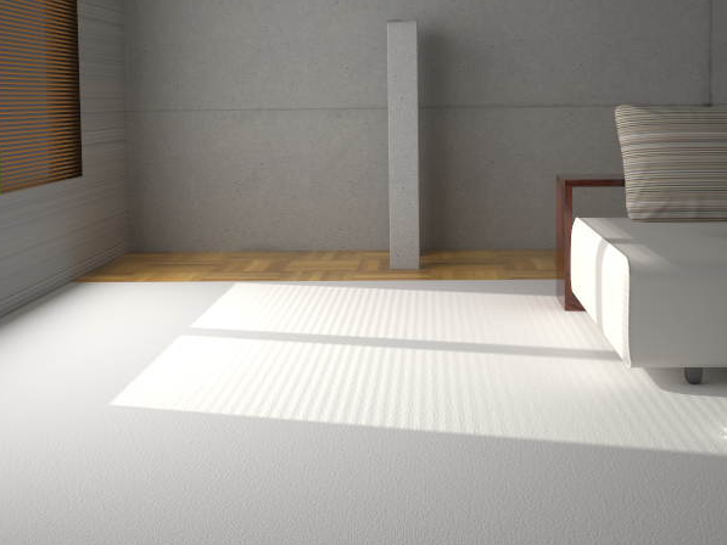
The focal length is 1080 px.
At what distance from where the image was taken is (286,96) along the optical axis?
8150 mm

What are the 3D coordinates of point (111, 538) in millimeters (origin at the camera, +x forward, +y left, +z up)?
(2976, 671, -705)

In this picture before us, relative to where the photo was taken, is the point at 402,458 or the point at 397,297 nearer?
the point at 402,458

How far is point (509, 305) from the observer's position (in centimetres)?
603

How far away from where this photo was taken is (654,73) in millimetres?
7951

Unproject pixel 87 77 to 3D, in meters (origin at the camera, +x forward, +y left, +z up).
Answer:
(7.29, 1.88, 1.33)

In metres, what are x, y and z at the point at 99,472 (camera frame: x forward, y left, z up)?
(3.48, 0.83, -0.62)

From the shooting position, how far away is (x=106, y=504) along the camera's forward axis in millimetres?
3218

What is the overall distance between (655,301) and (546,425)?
0.75 m

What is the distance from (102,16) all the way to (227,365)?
3.80m

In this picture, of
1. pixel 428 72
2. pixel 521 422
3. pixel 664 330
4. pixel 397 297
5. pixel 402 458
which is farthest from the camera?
pixel 428 72

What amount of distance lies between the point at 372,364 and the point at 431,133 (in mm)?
3682

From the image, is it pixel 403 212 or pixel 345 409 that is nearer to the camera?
pixel 345 409

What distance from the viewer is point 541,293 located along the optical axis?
638 cm

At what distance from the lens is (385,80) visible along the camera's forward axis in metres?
8.08

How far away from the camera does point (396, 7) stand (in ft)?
26.2

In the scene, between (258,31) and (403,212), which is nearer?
(403,212)

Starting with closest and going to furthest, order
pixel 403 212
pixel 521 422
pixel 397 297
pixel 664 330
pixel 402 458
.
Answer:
pixel 402 458, pixel 521 422, pixel 664 330, pixel 397 297, pixel 403 212

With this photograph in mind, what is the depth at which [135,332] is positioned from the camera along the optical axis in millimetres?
5511

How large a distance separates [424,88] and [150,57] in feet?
6.91

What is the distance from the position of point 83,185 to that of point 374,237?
2236mm

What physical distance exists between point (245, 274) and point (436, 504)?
427cm

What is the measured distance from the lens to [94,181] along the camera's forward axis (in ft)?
24.6
